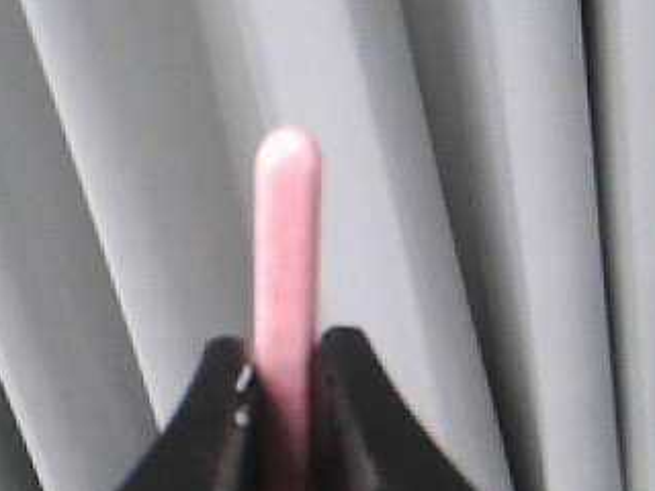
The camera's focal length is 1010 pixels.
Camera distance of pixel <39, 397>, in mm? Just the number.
577
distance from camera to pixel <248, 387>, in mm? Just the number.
102
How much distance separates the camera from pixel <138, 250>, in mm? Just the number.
511
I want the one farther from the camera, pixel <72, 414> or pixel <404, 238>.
pixel <72, 414>
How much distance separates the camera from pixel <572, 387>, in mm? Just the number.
514
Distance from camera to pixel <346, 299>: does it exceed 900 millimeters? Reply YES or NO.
NO
